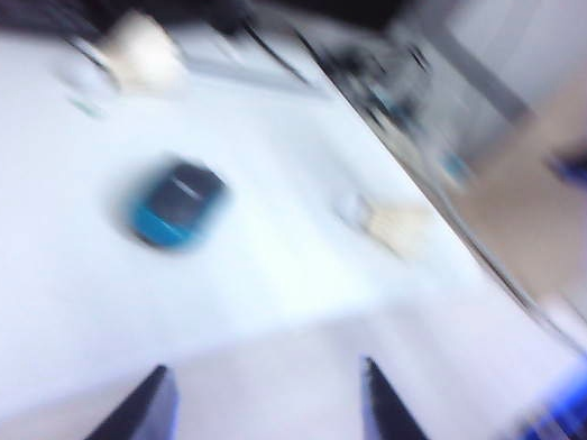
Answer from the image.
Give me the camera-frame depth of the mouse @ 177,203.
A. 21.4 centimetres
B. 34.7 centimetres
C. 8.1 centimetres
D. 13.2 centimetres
B.
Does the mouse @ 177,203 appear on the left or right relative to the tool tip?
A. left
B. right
A.
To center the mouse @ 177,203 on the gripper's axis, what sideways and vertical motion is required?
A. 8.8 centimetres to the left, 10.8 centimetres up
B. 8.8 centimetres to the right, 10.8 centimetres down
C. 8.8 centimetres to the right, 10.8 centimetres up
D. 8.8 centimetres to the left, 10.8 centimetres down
D.
